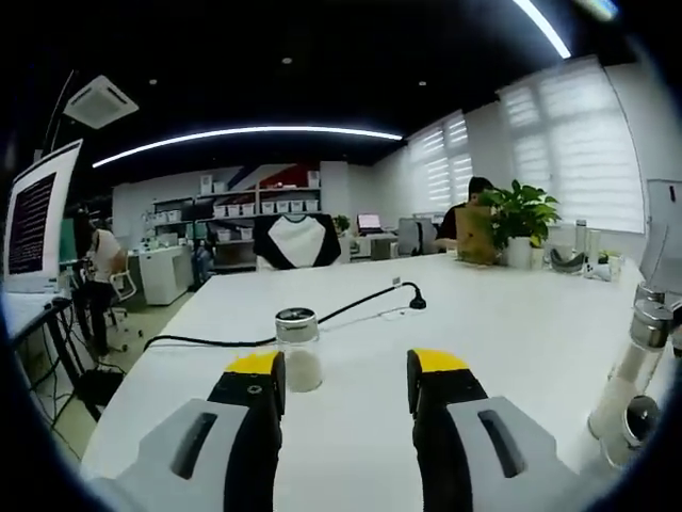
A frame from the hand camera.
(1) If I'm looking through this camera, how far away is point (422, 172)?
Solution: I'd estimate 366.7 centimeters.
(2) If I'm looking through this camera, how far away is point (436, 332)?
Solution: I'd estimate 33.6 centimeters.
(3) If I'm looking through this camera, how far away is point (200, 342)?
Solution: I'd estimate 27.9 centimeters.
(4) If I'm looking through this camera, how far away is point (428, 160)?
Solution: I'd estimate 347.4 centimeters.
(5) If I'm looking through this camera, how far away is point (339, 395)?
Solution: I'd estimate 20.7 centimeters.
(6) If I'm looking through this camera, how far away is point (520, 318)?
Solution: I'd estimate 32.5 centimeters.
